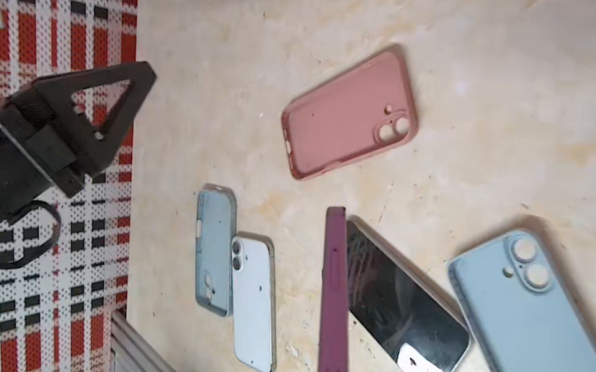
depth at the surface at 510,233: 28.6 cm
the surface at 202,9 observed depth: 54.8 cm
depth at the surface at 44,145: 28.1 cm
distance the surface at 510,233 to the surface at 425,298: 8.4 cm
